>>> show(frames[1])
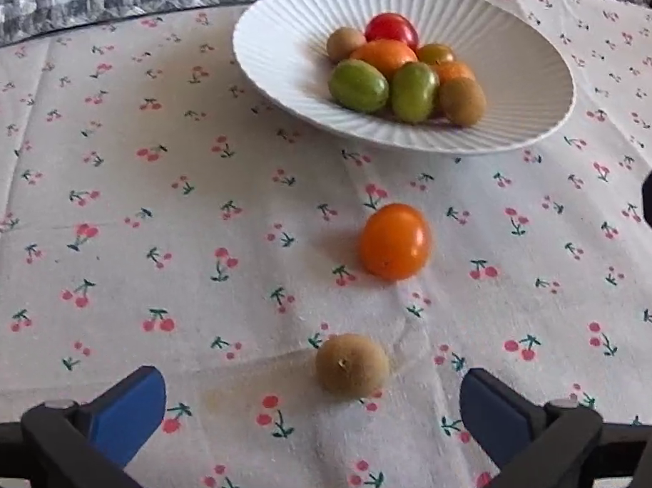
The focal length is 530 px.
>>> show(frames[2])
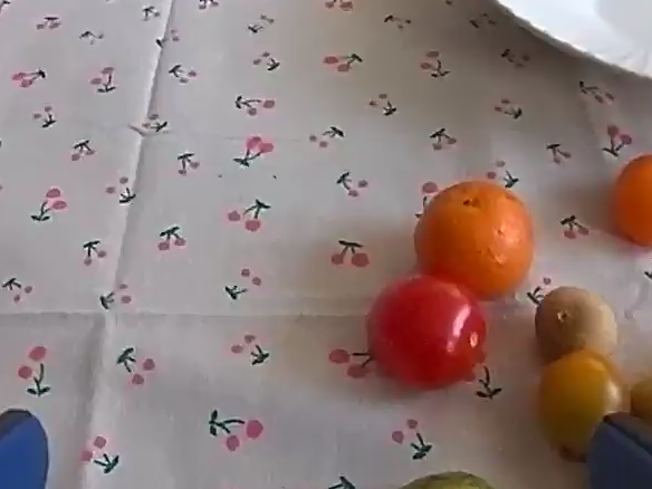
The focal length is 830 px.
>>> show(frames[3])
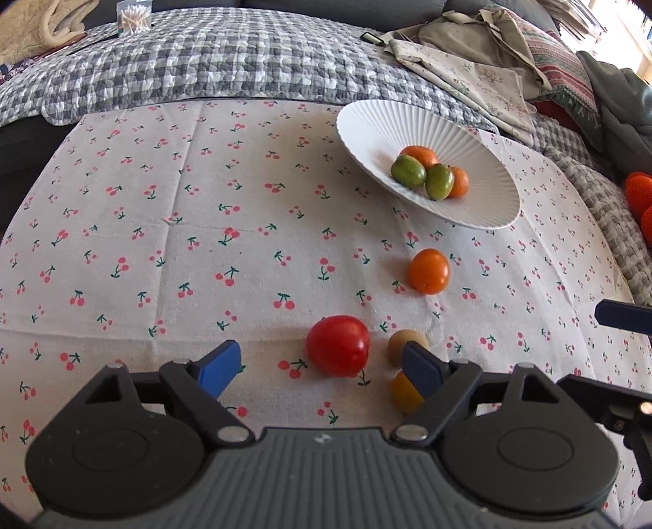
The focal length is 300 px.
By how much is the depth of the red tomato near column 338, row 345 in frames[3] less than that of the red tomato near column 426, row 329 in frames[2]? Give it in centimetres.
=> 10.4 centimetres.
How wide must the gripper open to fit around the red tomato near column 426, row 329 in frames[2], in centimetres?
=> 3.8 centimetres.
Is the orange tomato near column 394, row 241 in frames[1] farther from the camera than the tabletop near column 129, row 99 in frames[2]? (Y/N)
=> N.
